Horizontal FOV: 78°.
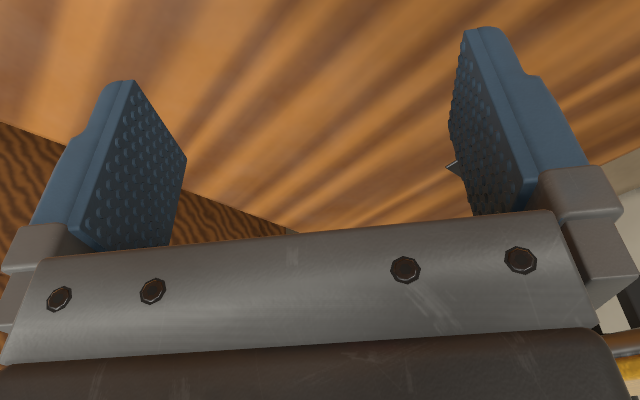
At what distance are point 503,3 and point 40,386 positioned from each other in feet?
0.94

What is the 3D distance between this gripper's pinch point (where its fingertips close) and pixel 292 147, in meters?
0.23

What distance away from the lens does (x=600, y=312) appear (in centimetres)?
169.2

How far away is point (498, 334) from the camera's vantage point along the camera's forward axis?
0.06 m

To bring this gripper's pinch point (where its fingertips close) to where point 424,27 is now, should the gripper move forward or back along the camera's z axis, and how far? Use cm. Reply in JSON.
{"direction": "forward", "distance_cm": 13.2}

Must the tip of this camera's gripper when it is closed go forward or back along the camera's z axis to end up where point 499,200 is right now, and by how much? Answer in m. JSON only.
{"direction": "back", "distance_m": 0.035}

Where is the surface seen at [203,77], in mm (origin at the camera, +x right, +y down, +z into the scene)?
(-86, -91, 292)

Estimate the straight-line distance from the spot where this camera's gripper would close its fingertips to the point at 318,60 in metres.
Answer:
0.17

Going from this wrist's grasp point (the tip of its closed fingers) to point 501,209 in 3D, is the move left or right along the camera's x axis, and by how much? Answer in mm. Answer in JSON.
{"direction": "right", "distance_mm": 47}

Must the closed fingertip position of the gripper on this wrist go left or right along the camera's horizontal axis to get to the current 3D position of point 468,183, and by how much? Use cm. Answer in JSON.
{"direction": "right", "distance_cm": 4.9}

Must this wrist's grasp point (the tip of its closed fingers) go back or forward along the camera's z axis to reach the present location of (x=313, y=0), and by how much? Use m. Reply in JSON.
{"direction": "forward", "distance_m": 0.116}

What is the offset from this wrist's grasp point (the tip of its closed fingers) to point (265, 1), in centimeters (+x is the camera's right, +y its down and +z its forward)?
(-2.8, -9.2, 11.7)

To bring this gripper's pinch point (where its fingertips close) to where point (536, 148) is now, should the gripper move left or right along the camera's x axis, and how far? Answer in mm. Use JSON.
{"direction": "right", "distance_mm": 50}

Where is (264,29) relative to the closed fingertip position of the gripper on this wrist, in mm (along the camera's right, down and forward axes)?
(-31, -82, 133)

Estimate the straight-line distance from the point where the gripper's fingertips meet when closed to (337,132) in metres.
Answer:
0.22

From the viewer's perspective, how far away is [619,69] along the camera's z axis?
0.29 m

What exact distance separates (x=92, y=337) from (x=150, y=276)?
13mm

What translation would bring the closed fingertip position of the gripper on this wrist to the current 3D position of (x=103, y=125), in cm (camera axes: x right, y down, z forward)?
(-5.3, 1.1, -2.1)

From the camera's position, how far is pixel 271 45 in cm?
27.0
